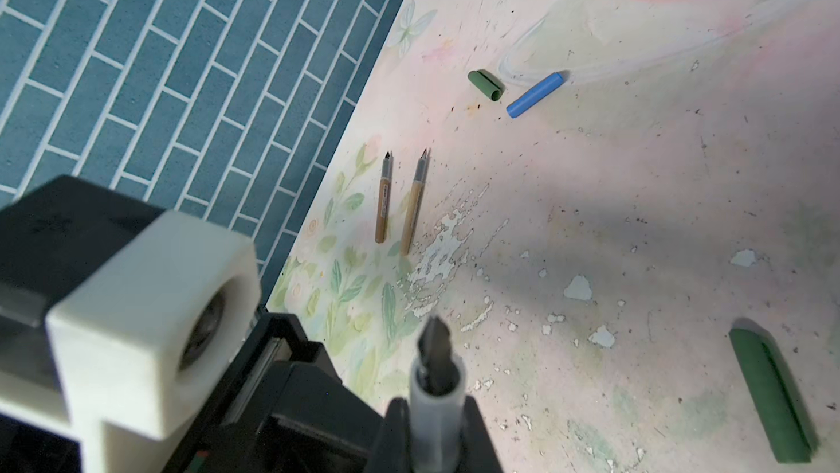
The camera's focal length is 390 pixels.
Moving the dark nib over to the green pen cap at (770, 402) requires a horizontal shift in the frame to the right.
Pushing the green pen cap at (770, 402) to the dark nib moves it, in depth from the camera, closer
